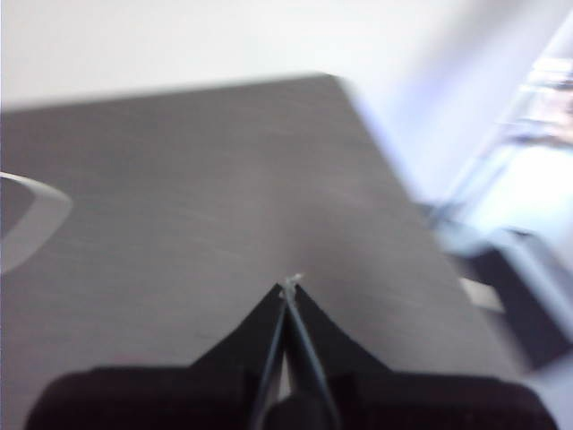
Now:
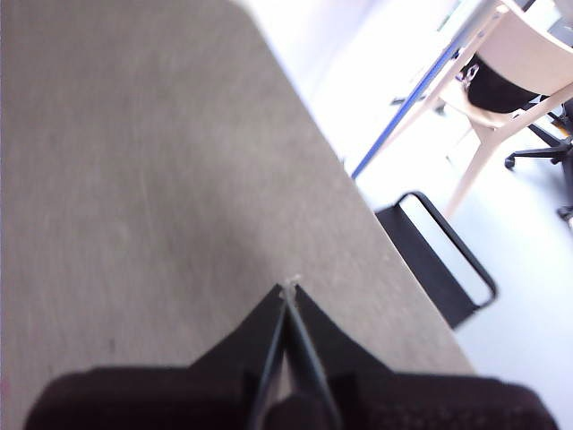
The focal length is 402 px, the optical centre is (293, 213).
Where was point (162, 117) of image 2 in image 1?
[268, 170]
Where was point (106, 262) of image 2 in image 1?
[221, 279]
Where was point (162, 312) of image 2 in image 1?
hidden
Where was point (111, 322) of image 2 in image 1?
[221, 325]
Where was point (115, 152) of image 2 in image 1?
[232, 198]
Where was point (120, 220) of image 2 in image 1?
[232, 249]
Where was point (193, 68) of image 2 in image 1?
[294, 129]
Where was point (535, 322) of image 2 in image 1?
out of view
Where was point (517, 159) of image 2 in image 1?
out of view
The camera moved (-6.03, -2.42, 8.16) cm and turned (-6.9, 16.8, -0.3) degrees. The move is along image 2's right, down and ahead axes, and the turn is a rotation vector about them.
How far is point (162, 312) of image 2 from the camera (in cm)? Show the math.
Same point in image 1: hidden, so can't triangulate
Depth ≈ 40.9 cm
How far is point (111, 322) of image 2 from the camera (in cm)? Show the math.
Same point in image 1: (221, 325)
Lens distortion: small
With the camera's turn undone = (221, 325) rotated by (6.9, -16.8, 0.3) degrees = (92, 282)
Shift in y = 282 - 322 = -40 px
Pixels from centre = 282 - 213 = 69 px
Depth = (focal length · move down - pixels from centre · move ahead) / shift = (402 · (-2.42) - 69 · 8.16) / (-40) = (-972.84 - 563.04) / (-40) = -1535.88 / (-40) = 38.4 cm
